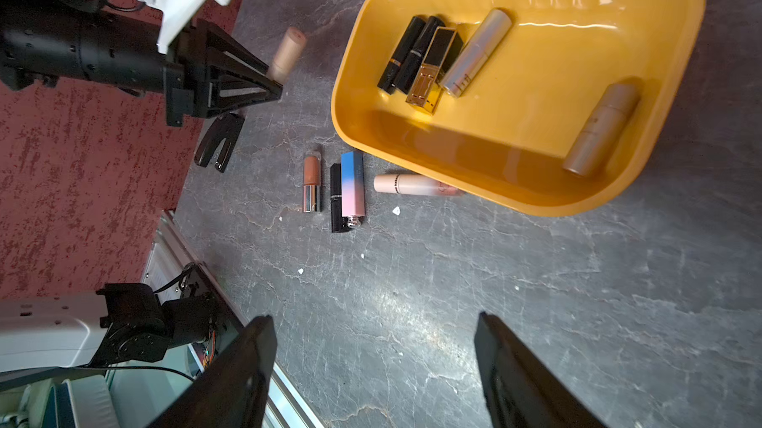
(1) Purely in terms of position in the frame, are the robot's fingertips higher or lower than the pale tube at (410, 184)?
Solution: Lower
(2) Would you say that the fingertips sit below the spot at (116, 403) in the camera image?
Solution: No
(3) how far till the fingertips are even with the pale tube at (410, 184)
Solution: 18.2 cm
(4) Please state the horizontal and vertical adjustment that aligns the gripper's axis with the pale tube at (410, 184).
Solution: Right 3.6 cm, then down 4.7 cm
